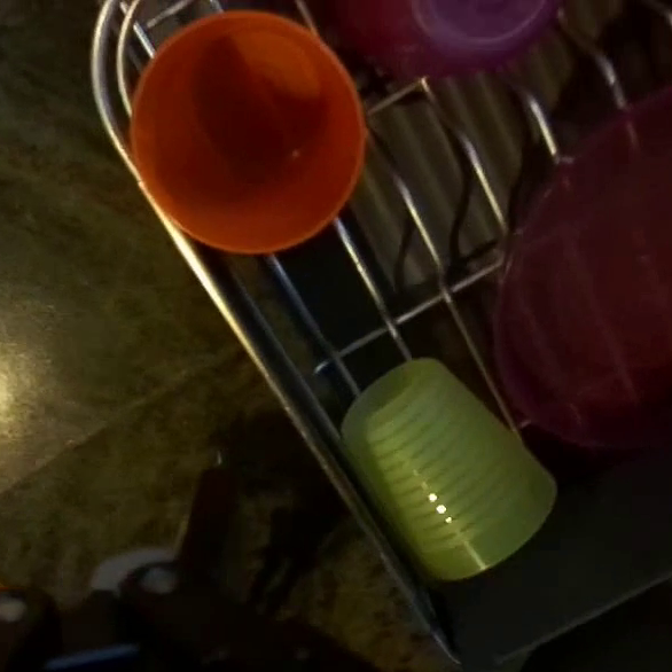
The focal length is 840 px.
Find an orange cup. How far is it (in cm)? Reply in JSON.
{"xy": [248, 133], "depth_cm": 34.2}
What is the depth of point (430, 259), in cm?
39.8
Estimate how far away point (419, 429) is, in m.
0.359
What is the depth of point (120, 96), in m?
0.298
